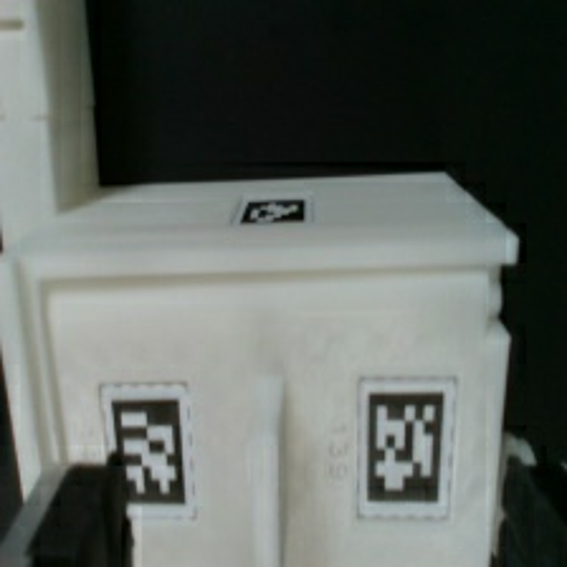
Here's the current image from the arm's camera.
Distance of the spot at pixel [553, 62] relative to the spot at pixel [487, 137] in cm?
2.7 cm
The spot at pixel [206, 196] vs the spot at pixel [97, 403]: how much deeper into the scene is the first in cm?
3.0 cm
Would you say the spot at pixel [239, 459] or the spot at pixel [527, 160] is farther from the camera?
the spot at pixel [527, 160]
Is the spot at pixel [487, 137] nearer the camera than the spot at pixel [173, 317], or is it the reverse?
the spot at pixel [173, 317]
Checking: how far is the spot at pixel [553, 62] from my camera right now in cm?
14.5 cm
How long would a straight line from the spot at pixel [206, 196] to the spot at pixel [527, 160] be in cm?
12.1 cm
